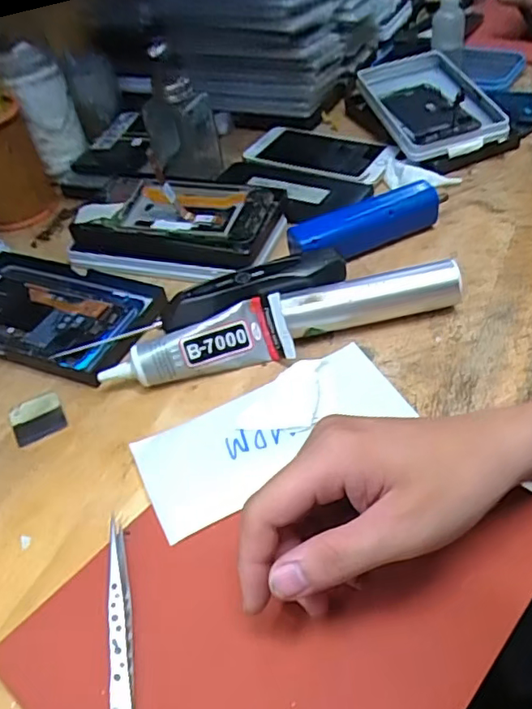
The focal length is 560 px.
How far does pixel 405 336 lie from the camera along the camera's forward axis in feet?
1.36

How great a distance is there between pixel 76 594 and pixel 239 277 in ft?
0.80

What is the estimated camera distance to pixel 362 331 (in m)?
0.42

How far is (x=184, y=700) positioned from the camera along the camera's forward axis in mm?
250

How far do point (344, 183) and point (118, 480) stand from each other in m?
0.37

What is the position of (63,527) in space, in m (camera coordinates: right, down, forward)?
(-0.121, 0.105, 0.338)

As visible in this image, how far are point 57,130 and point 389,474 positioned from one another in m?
0.55

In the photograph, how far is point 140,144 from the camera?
0.62 metres

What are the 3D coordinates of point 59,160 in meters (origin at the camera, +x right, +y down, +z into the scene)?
(-0.217, -0.202, 0.643)

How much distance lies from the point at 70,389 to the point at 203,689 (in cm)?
24.4

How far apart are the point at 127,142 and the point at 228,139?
0.364 feet

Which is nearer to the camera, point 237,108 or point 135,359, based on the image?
point 135,359

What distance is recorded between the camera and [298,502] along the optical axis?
24.3cm

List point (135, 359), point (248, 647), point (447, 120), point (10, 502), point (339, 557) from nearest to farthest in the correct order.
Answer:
1. point (339, 557)
2. point (248, 647)
3. point (10, 502)
4. point (135, 359)
5. point (447, 120)

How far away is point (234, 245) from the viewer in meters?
0.48

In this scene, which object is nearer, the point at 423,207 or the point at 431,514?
the point at 431,514

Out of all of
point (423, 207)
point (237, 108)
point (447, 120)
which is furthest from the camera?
point (237, 108)

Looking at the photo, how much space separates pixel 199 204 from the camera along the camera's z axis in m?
0.52

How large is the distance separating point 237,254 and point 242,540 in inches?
11.25

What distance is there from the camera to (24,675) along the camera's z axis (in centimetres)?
26.6

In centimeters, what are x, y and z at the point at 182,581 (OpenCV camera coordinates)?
(-4.5, 12.2, 29.2)

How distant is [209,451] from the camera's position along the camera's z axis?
0.35 metres

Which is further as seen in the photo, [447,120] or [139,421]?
[447,120]
